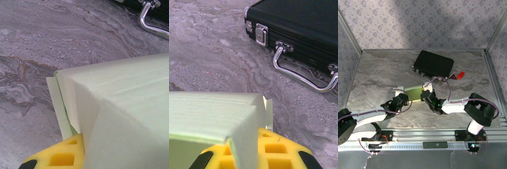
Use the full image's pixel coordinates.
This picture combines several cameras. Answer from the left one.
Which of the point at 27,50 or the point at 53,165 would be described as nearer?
the point at 53,165

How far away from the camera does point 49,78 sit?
0.176 metres

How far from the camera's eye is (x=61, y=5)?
0.242m

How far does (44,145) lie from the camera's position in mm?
145

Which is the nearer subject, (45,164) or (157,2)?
(45,164)

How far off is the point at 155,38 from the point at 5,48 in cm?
22.4

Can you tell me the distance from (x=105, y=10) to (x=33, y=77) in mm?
171

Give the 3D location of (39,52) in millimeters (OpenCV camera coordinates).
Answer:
(-56, -40, 192)

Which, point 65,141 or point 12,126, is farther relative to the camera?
point 12,126

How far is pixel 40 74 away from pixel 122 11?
0.605 ft

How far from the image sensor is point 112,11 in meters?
0.260

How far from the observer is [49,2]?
0.788 feet

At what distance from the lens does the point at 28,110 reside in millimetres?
157

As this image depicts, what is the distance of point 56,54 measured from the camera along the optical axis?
7.71 inches

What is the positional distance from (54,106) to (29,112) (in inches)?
1.03

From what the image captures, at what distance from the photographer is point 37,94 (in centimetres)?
16.7

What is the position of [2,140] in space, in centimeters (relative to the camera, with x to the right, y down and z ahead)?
(-7.6, 5.2, 13.9)
